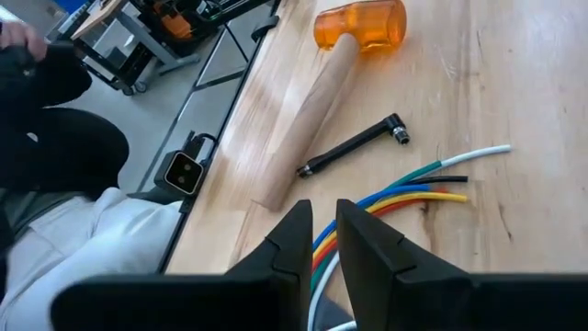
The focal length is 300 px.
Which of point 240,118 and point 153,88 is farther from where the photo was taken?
point 153,88

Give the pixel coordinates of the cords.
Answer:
[395,190]

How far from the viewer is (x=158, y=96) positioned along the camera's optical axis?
2.928 meters

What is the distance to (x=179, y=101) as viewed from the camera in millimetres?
2570

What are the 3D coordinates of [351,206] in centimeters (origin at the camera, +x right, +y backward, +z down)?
(1.9, -9.5, 1.4)

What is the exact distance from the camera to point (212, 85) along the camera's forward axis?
2.379 meters

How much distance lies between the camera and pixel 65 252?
1.841ft

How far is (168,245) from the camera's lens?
1.200ft

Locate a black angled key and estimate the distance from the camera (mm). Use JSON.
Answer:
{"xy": [354, 148], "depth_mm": 277}

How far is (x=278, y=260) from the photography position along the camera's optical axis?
62 millimetres

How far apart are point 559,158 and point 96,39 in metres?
3.825

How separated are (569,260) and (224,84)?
231.4cm

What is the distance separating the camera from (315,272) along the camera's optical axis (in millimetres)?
226

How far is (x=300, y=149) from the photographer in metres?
0.294

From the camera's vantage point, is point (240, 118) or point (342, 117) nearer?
point (342, 117)

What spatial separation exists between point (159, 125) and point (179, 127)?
0.361 meters

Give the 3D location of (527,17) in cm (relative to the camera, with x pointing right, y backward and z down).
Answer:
(20.3, -25.4, -12.5)

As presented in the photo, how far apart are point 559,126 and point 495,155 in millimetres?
41

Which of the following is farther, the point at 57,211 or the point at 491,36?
the point at 57,211
